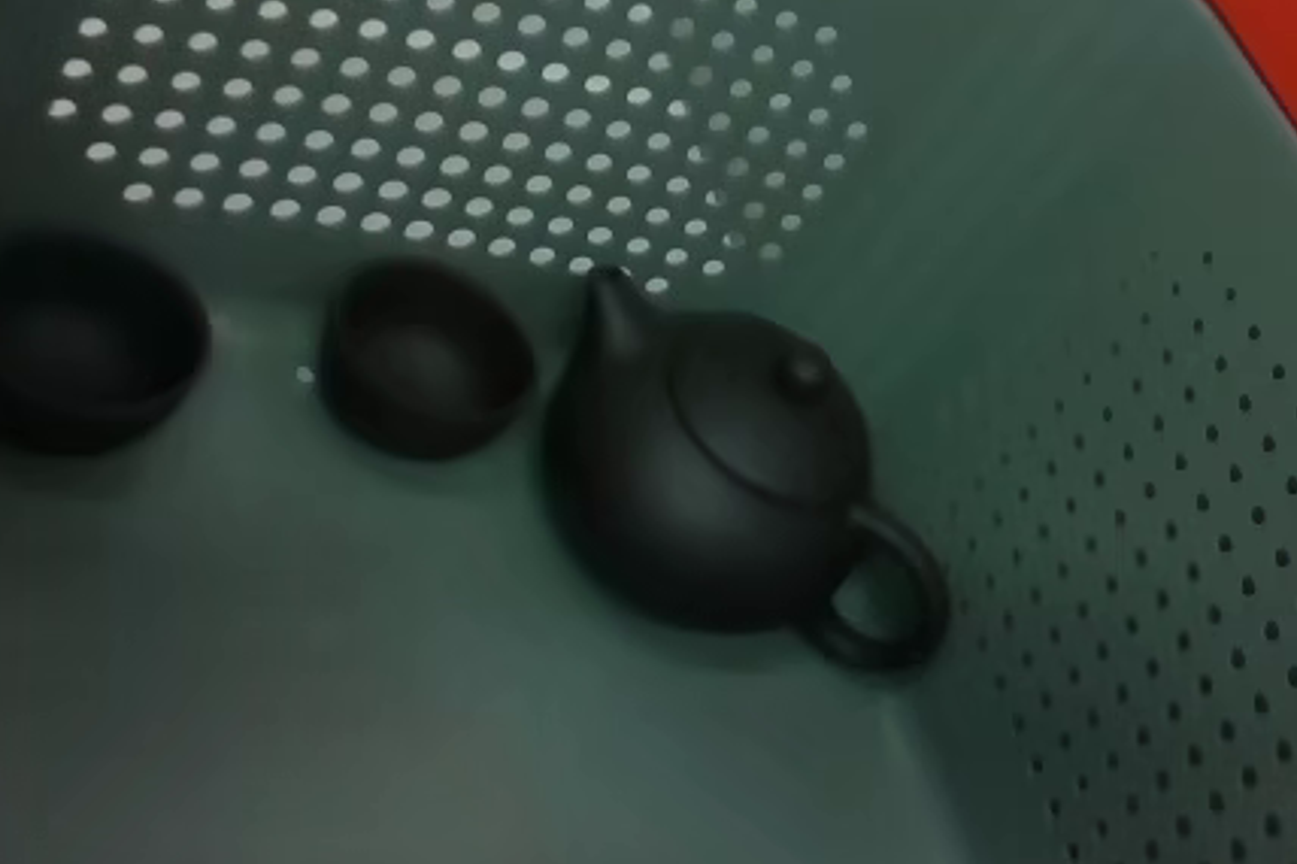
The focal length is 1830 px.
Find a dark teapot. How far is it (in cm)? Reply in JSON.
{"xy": [707, 435], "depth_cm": 40.8}
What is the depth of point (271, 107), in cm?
38.0
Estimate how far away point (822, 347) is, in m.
0.477
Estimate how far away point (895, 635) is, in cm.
45.2
